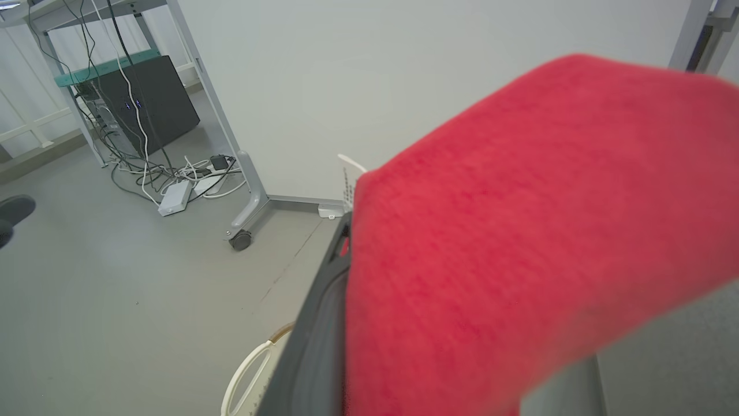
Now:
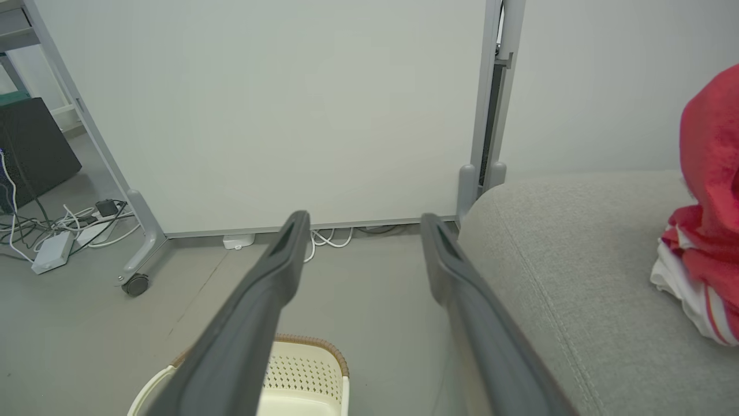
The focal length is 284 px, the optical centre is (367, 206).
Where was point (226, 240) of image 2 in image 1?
[321, 209]
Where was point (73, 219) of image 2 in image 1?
[191, 170]
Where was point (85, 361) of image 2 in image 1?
[195, 306]
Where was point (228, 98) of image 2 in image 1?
[341, 59]
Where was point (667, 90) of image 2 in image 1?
out of view
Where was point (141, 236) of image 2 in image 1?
[247, 193]
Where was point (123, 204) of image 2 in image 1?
[233, 160]
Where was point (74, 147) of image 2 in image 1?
[193, 101]
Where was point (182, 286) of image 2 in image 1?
[279, 249]
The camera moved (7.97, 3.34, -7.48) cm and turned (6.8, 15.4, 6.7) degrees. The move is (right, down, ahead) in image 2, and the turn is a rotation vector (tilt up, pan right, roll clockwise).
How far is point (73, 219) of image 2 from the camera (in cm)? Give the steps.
Same point in image 1: (191, 170)
Lens distortion: too large to triangulate
Depth ~ 113.8 cm
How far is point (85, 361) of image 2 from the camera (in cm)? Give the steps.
Same point in image 1: (195, 306)
Lens distortion: too large to triangulate
Depth ~ 62.3 cm
